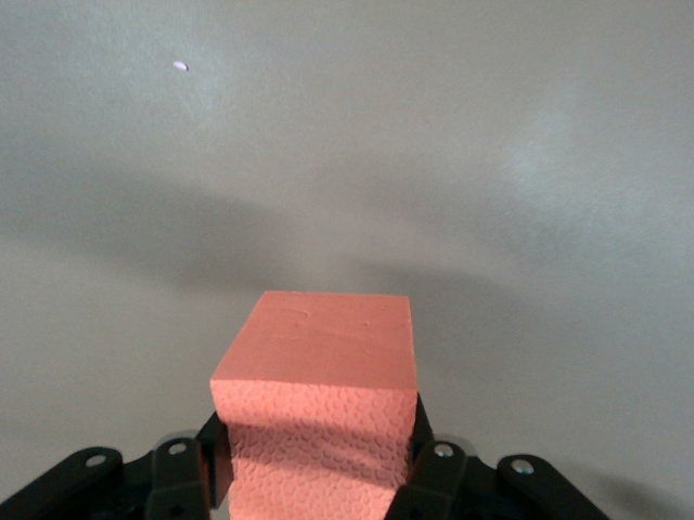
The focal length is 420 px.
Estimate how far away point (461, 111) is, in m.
0.27
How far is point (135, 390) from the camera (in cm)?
32.9
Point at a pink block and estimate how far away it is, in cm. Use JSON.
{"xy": [315, 381], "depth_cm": 12.2}
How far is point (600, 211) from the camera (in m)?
0.30
